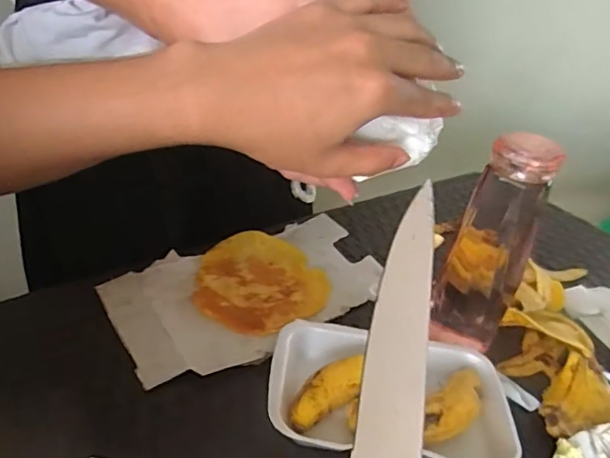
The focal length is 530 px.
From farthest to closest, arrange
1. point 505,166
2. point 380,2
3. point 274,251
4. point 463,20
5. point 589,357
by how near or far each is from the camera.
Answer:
point 463,20
point 274,251
point 589,357
point 505,166
point 380,2

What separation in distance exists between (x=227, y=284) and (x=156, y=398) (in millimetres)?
143

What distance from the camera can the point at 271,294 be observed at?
51.3 cm

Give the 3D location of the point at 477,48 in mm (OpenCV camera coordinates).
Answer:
(449, -470, 1430)

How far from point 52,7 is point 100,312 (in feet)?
0.856

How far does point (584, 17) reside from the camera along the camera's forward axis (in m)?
1.400

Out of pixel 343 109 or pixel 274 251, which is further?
pixel 274 251

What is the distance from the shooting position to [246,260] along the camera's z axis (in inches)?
21.73

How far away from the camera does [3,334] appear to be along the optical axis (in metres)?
0.425

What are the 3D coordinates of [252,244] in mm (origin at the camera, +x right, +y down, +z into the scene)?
(-57, 16, 573)

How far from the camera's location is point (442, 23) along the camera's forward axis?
1.370 meters

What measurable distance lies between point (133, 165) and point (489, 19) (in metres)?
1.151

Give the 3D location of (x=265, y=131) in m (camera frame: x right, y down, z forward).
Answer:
(-0.021, -0.051, 0.278)

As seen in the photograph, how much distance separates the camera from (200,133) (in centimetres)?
27.8

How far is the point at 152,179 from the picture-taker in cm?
53.8

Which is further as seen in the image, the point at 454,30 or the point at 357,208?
the point at 454,30

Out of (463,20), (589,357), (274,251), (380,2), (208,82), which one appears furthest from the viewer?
(463,20)

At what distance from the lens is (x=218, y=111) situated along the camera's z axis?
0.270 m

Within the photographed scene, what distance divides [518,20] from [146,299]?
1.275m

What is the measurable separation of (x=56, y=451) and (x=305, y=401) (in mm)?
176

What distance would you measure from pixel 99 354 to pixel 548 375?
386mm

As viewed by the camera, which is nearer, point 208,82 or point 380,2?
point 208,82

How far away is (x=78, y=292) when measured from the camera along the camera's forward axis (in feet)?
1.583
